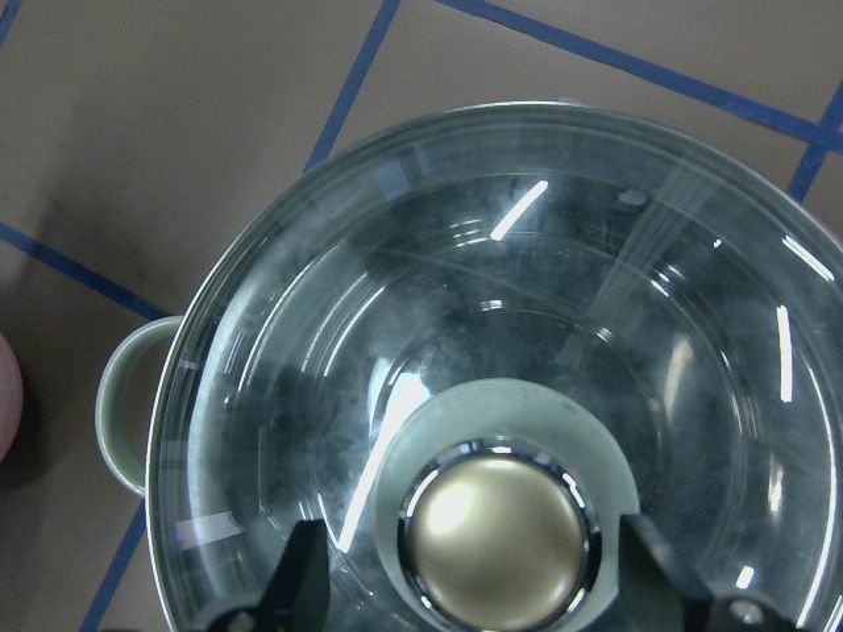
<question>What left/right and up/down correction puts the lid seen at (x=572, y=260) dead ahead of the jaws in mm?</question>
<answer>Right: 49 millimeters, up: 73 millimeters</answer>
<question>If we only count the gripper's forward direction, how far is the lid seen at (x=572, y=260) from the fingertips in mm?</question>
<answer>100 millimeters</answer>
